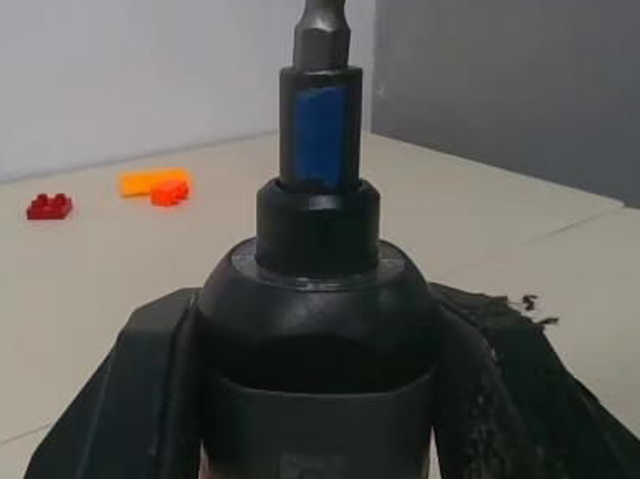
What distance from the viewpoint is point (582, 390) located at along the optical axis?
70 millimetres

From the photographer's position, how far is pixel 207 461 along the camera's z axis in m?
0.089

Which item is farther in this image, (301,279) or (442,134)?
(442,134)

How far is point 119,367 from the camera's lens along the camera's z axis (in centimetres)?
7.1

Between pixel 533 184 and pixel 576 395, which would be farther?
pixel 533 184

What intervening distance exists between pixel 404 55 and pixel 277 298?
0.788m

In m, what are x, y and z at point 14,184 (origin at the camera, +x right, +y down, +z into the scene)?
(-0.298, -0.054, 0.612)

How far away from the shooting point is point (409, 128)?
0.845m

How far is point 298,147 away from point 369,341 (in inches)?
0.98

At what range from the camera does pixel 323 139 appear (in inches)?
3.12

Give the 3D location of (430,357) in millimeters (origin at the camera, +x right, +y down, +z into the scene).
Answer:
(14, 15, 84)

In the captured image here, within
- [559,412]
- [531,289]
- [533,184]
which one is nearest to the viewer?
[559,412]

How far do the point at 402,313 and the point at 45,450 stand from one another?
0.044m

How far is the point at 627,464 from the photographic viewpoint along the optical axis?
0.066 m

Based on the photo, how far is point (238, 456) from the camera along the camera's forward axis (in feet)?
0.274

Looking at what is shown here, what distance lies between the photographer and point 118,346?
0.075 m

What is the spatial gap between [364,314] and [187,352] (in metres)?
0.022

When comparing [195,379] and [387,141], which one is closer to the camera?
[195,379]

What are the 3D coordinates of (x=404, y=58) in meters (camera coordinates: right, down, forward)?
(0.103, -0.224, 0.825)

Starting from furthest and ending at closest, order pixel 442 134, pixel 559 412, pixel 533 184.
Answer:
pixel 442 134 > pixel 533 184 > pixel 559 412

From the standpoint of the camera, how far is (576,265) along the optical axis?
46.4 cm

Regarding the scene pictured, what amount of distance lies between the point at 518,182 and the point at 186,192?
1.046 feet
